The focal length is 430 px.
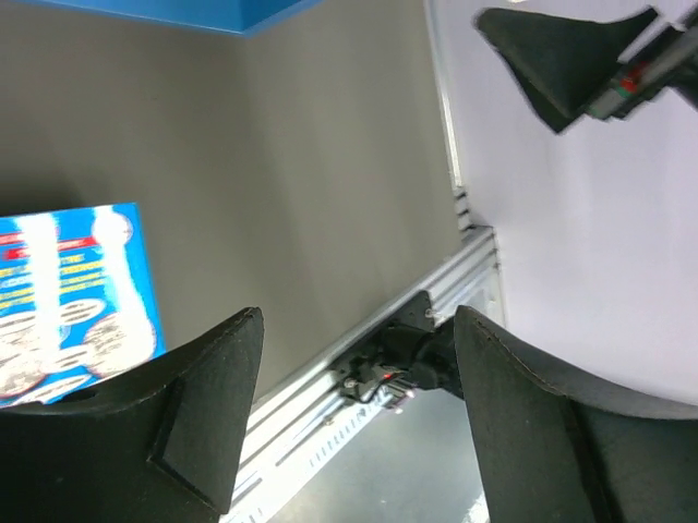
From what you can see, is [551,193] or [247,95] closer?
[247,95]

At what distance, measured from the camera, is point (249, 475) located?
0.456 meters

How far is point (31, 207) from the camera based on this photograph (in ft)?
0.983

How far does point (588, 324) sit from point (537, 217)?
0.208m

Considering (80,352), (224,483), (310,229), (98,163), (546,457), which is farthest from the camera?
(310,229)

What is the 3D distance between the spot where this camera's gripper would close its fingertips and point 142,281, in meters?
0.214

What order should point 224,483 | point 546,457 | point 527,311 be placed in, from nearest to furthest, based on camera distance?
point 546,457 → point 224,483 → point 527,311

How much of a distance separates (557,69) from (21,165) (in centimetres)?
35.7

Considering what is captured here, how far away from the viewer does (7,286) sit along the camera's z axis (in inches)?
9.58

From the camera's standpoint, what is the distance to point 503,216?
73.6 centimetres

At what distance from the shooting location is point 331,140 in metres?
0.484

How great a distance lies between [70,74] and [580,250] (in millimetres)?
683

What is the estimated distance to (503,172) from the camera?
0.696 meters

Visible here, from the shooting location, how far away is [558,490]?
72 millimetres

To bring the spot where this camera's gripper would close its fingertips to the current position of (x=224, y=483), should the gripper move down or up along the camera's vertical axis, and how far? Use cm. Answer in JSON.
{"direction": "down", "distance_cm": 3.8}

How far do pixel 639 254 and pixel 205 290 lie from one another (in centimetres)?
59.5

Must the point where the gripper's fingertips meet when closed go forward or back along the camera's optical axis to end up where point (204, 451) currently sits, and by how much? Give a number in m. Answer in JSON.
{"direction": "back", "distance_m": 0.054}

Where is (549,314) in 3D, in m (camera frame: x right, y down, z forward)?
(0.352, 0.094, 0.767)

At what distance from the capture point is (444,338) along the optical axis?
49.6 centimetres

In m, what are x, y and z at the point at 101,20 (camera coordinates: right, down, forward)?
(-0.190, -0.182, 0.317)

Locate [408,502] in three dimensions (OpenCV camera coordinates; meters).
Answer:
(0.086, 0.385, 0.675)

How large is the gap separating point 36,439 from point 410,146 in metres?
0.575

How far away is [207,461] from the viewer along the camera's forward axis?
0.098 metres

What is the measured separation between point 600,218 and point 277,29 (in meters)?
0.515

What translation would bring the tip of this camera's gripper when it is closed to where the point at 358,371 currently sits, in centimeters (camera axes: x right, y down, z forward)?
(0.4, 11.9, 39.3)

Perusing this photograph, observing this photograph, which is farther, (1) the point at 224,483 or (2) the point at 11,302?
(2) the point at 11,302

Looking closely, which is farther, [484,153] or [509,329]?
[509,329]
